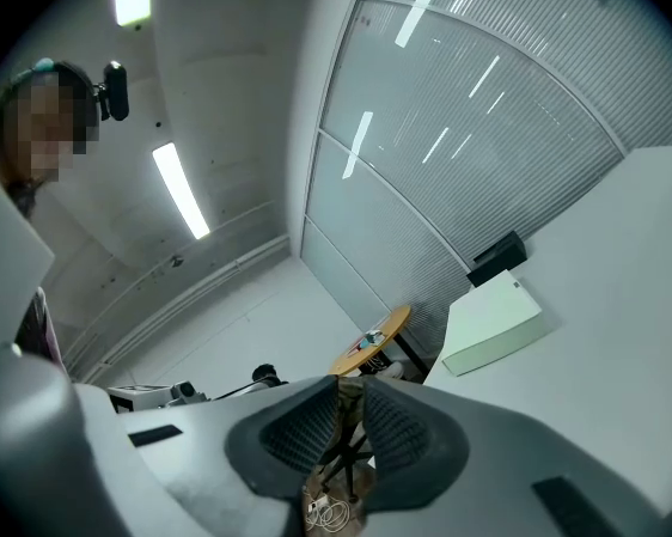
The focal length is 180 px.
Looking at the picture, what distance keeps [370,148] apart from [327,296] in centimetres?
222.9

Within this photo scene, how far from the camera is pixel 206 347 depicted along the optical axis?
235.6 centimetres

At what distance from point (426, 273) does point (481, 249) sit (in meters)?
0.459

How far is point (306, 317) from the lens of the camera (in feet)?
8.905

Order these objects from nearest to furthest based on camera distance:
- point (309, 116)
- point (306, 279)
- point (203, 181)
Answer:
point (309, 116) < point (203, 181) < point (306, 279)

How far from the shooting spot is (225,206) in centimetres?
255.0

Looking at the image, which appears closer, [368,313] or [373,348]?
[373,348]

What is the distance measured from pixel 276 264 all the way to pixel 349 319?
1.532 meters

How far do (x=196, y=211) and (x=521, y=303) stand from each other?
234.6 centimetres

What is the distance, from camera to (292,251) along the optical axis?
10.273 feet

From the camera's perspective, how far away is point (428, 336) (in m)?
1.566

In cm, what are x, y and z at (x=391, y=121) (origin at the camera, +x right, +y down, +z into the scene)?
(30.3, -86.8, 87.1)

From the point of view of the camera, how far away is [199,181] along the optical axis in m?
1.948

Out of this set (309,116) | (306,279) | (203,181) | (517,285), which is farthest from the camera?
(306,279)

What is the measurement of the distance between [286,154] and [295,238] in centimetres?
121.3

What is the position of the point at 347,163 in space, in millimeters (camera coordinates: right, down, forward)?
(76, -823, 1312)

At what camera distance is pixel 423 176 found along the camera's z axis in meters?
0.922

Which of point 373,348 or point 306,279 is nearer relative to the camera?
point 373,348

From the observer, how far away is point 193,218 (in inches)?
63.80

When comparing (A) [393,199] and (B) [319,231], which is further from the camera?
(B) [319,231]

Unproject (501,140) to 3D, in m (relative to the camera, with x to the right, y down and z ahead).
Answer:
(0.710, -0.589, 0.518)

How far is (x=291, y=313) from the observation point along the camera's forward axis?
8.920ft

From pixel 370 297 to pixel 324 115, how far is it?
1.802m
